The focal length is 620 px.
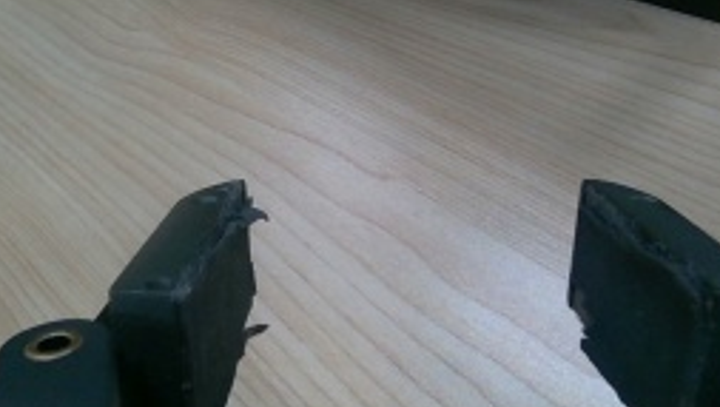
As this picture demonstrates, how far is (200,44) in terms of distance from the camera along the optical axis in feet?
0.888

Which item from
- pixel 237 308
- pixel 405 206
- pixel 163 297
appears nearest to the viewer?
pixel 163 297

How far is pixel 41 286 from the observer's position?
229 millimetres

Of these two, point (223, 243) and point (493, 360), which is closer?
point (223, 243)

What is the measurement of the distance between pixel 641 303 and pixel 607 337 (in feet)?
0.038

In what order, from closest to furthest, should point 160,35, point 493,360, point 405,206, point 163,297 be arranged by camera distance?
point 163,297 → point 493,360 → point 405,206 → point 160,35

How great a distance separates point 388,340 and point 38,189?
166 millimetres

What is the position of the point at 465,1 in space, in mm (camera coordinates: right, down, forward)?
(41, -78, 238)

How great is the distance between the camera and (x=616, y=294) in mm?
87

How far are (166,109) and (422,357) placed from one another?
0.152 metres

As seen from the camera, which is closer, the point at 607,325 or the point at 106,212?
the point at 607,325

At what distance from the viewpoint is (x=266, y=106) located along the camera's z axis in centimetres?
24.1

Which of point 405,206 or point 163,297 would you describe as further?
point 405,206

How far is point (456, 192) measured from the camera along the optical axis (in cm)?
19.8

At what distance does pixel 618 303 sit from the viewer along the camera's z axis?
0.086m

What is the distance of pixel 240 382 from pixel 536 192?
0.107 meters

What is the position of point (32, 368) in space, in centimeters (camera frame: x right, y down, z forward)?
(-3.3, 1.7, 6.2)

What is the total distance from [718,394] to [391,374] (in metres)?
0.112

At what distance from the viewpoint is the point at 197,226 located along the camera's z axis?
0.271ft

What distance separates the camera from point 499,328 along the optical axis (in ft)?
0.566

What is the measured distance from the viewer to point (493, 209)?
0.191 meters

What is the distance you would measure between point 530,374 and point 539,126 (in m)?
0.080

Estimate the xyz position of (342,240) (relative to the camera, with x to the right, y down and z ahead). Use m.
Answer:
(-0.005, 0.012, 0.201)
